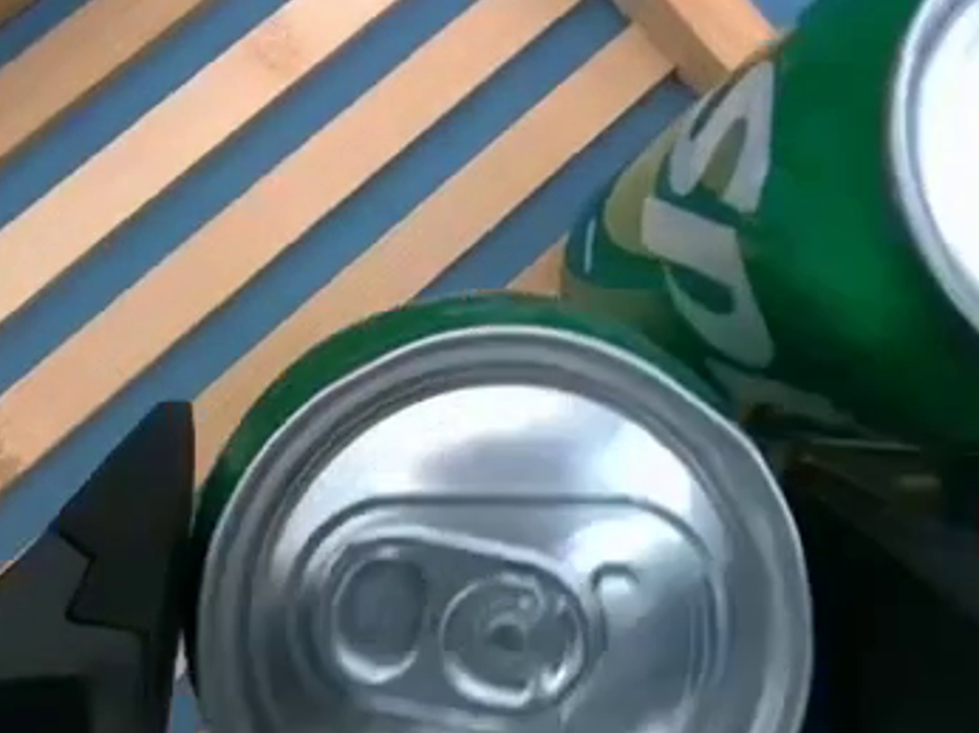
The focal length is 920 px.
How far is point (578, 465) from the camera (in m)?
0.080
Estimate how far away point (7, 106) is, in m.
0.195
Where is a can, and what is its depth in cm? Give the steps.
Location: (502, 646)
Opposite edges: (202, 574), (802, 574)
Size in the image = 802 - 202 = 600 px
True size: about 5.2 cm
Distance = focal length * true size / size in the image = 920 * 5.2 / 600 = 8.0 cm
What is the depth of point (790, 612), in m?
0.080
